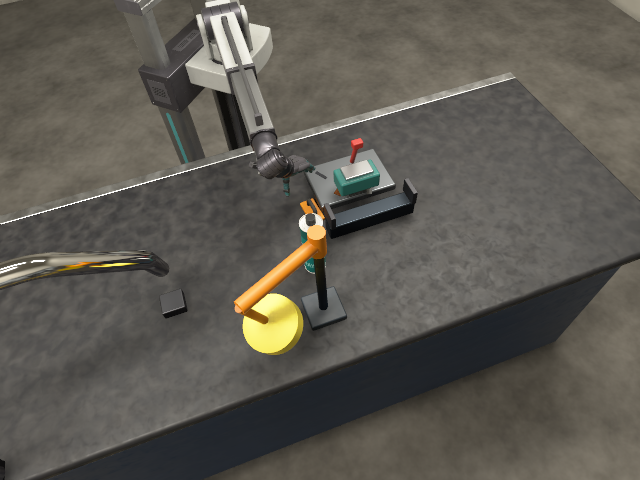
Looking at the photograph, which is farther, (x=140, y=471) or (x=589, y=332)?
(x=589, y=332)

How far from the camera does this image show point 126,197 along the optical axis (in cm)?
170.7

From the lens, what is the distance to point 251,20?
13.091ft

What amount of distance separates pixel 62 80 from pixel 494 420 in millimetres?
3752

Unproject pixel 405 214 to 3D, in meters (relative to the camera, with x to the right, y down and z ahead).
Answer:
(0.288, -0.086, 1.586)

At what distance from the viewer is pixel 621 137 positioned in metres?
2.966

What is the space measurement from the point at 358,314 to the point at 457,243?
411 millimetres

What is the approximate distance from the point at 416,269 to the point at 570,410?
1.157 m

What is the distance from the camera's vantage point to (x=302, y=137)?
1.845 m

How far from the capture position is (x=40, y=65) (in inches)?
148.03

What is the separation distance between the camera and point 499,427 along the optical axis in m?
2.004

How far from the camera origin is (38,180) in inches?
118.42

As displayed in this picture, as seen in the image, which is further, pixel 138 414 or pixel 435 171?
pixel 435 171

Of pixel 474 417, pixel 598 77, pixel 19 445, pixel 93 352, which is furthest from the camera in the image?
pixel 598 77

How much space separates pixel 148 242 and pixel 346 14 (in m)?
3.160

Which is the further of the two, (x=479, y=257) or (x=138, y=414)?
(x=479, y=257)

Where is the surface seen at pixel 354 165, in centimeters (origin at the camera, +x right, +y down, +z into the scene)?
(11.4, -24.7, 155.9)

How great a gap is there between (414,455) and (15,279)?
65.98 inches

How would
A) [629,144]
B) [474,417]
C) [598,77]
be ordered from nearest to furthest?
[474,417] → [629,144] → [598,77]

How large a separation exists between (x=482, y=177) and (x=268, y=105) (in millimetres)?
2035

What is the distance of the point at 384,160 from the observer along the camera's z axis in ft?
5.738

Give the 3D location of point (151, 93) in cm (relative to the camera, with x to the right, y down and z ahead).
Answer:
(-67.6, -58.8, 188.7)

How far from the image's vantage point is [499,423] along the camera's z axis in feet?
6.607
